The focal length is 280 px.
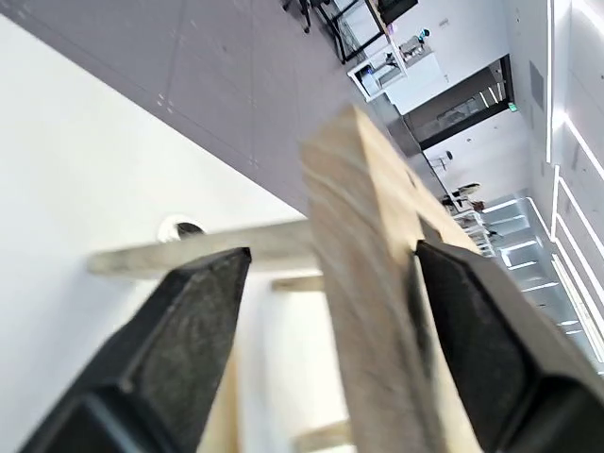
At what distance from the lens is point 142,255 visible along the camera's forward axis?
0.611ft

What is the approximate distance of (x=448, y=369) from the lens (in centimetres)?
7.5

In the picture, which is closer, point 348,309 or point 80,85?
point 348,309

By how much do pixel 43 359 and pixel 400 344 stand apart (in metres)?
0.23

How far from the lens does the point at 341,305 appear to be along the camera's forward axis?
0.09 meters

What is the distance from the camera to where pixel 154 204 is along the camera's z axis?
27.4 centimetres

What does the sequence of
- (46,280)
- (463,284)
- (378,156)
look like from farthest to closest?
(46,280), (378,156), (463,284)

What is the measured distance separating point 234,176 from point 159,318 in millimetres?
344

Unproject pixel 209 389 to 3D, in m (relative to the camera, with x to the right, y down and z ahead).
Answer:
(-0.028, 0.038, 0.073)

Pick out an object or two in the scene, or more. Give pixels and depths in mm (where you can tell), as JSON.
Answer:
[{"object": "leg", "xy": [188, 257]}, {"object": "seat board", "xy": [368, 283], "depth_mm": 84}]

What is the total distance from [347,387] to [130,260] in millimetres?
183

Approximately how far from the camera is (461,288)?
2.61 inches

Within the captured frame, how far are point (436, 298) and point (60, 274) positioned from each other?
0.25m

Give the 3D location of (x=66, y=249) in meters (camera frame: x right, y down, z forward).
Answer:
(-0.184, 0.006, 0.208)

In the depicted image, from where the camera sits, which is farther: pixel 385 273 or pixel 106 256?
pixel 106 256

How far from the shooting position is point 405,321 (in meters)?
0.08

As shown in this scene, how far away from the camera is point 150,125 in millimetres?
295

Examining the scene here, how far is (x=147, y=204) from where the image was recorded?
10.59 inches
